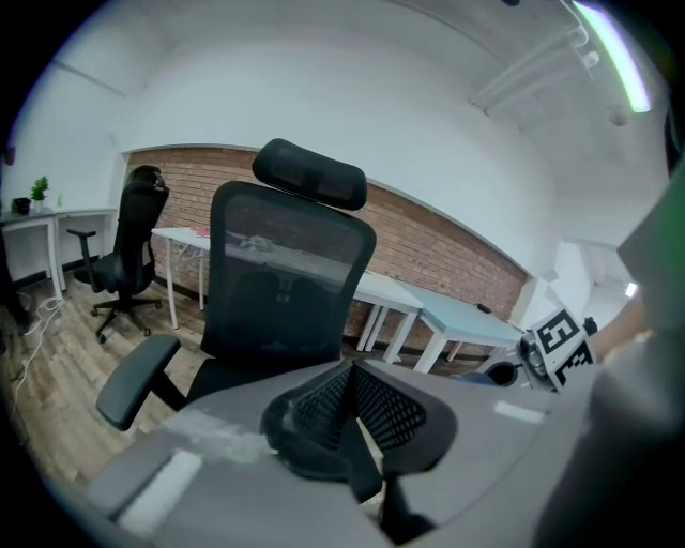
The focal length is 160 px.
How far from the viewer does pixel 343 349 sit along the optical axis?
4.589ft

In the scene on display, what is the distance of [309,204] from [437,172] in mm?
1165

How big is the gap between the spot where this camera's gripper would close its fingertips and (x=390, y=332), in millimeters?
1501

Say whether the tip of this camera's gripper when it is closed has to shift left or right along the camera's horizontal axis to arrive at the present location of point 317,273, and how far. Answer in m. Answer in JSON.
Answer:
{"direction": "left", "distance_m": 0.104}

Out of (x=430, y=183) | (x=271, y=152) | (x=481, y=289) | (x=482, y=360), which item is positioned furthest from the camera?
(x=482, y=360)

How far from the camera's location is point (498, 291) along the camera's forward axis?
1538 mm

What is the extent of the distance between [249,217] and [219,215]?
86mm

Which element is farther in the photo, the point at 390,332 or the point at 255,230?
the point at 390,332

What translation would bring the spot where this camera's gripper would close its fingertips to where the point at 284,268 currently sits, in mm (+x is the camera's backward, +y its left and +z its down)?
(-331, 193, -96)

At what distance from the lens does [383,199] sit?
3.838 feet

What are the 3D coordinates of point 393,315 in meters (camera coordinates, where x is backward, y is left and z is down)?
(-1.447, -0.409, 0.298)

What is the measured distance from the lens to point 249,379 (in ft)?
1.358

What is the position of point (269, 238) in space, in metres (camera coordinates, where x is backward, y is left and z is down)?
(-0.415, 0.223, -0.126)

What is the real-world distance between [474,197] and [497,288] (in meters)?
1.136

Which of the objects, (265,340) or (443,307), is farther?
(443,307)

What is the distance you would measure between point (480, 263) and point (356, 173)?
5.432ft

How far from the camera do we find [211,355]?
16.50 inches

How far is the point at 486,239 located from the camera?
3.982 ft

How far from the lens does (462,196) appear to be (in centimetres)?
108.6

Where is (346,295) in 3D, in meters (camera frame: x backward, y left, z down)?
(-0.523, 0.009, 0.043)

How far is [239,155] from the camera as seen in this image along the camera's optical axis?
94.5 centimetres

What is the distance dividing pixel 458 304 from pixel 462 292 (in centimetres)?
38.7

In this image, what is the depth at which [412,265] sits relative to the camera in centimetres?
134.8

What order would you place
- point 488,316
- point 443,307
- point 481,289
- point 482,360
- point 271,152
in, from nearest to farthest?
point 271,152
point 443,307
point 488,316
point 481,289
point 482,360

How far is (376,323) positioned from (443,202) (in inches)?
45.62

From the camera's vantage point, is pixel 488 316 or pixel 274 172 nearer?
pixel 274 172

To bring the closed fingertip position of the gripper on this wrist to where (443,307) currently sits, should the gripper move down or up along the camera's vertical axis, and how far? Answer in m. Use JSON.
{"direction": "down", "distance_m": 0.100}
